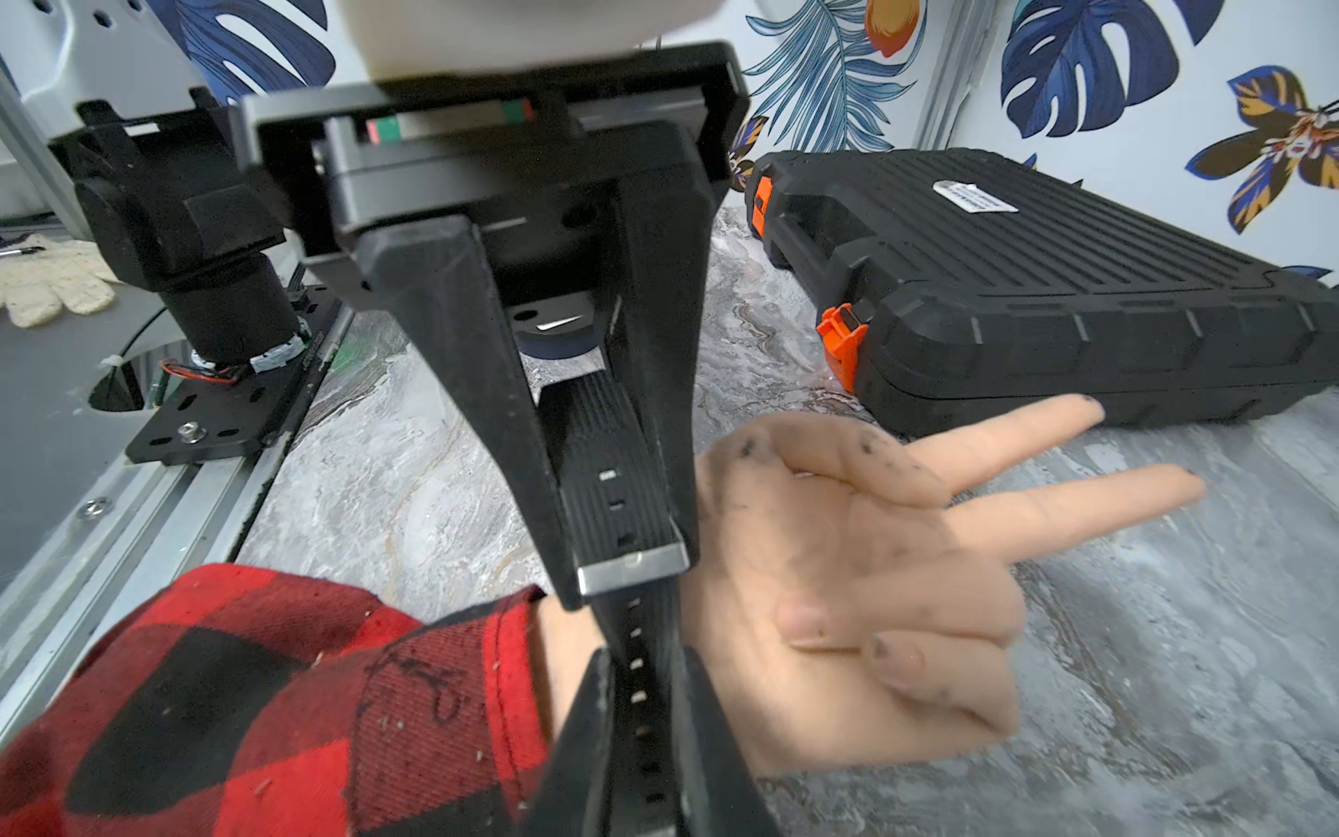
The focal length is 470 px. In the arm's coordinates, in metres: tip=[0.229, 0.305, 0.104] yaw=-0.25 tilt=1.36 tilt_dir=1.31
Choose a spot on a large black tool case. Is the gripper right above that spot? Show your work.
Large black tool case: at (997, 291)
Spot straight below the gripper: (651, 685)
Offset right in the picture ≈ 0.200 m
Offset up in the picture ≈ 0.211 m
Picture right, in the arm's axes = (cos(yaw), sin(yaw)) = (cos(-0.25), sin(-0.25)) = (0.969, -0.247)
Picture up, in the arm's axes = (-sin(yaw), cos(yaw)) = (0.247, 0.969)
Move = offset right · picture right + offset up · picture up = 0.200 · (0.969, -0.247) + 0.211 · (0.247, 0.969) = (0.246, 0.155) m
Target = tip + move = (0.229, 0.305) + (0.246, 0.155) = (0.475, 0.460) m
Length of the move = √(0.246² + 0.155²) = 0.291 m
Lined up (within 0.02 m)? 0.291 ≥ 0.02, so no
